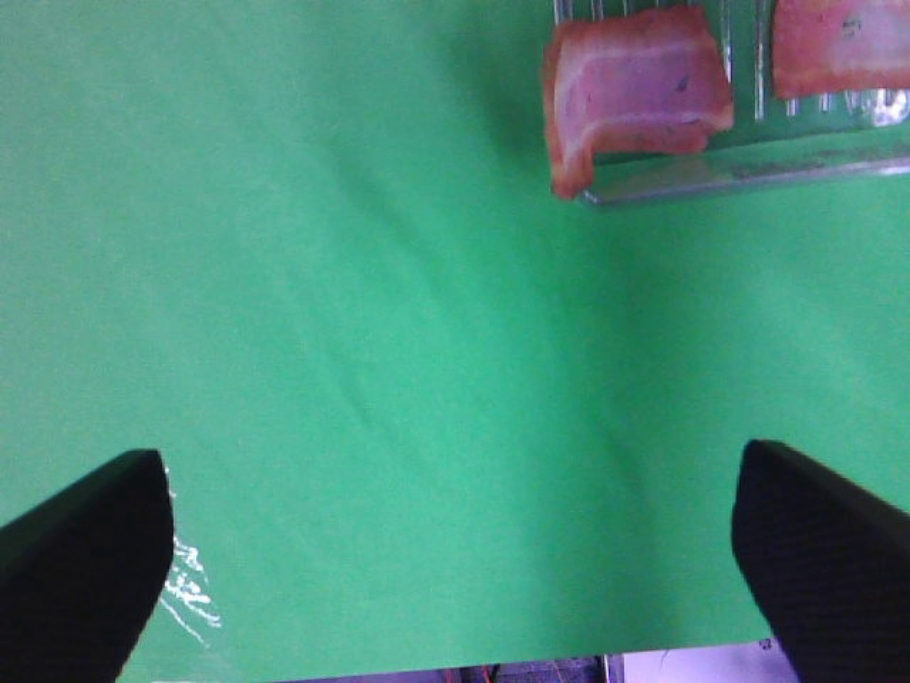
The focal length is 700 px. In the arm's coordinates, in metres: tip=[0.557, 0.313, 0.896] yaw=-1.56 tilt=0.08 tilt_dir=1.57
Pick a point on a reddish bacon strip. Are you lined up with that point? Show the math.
Reddish bacon strip: at (633, 84)
Where the gripper would land: (480, 243)
Offset right in the image ≈ 0.053 m
Offset up in the image ≈ 0.059 m
Image right, in the arm's axes = (cos(yaw), sin(yaw)) = (cos(-1.56), sin(-1.56)) = (0.011, -1.000)
Image up, in the arm's axes = (-sin(yaw), cos(yaw)) = (1.000, 0.011)
Move = offset right × image right + offset up × image up = 0.053 × (0.011, -1.000) + 0.059 × (1.000, 0.011) = (0.060, -0.052) m
New position = tip + move = (0.557, 0.313) + (0.060, -0.052) = (0.617, 0.261) m
Length of the move = √(0.060² + (-0.052)²) = 0.079 m
Lined up (within 0.02 m)? 0.079 ≥ 0.02, so no
